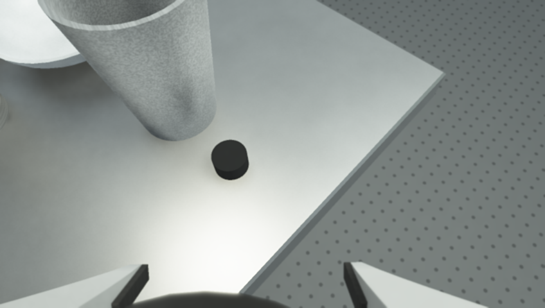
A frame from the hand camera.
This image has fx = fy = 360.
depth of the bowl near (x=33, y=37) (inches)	11.4
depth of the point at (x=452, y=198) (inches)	46.6
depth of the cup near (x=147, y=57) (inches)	6.5
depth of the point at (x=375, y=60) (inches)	10.7
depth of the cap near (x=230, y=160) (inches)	8.6
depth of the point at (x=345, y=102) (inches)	10.0
